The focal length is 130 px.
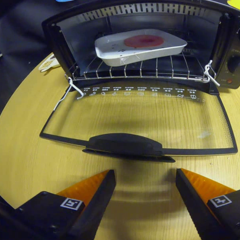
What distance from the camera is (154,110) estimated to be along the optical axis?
209 millimetres

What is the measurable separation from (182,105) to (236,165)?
0.484ft

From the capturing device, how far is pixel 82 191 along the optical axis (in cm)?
9.8

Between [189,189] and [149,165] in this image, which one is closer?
[189,189]

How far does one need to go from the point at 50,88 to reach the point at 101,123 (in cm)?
23.4

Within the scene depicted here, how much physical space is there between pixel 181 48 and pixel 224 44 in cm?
7.2

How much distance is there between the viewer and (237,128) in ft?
0.495

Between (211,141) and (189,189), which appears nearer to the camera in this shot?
(189,189)

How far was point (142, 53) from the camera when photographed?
0.164 meters

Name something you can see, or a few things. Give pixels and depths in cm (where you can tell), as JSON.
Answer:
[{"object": "wire rack", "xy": [142, 70]}, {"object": "toaster oven", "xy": [146, 43], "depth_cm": 19.8}]

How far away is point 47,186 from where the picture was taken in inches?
6.88

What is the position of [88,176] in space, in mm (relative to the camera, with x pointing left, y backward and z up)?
(51, -173, -94)

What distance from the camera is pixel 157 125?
0.635ft

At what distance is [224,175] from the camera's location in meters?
0.121

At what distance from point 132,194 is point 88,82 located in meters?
0.228

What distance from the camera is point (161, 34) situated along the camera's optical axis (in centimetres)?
21.0

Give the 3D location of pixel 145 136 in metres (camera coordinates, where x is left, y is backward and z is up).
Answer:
(-0.037, -0.187, -0.028)

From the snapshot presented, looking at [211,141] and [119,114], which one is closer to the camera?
[211,141]
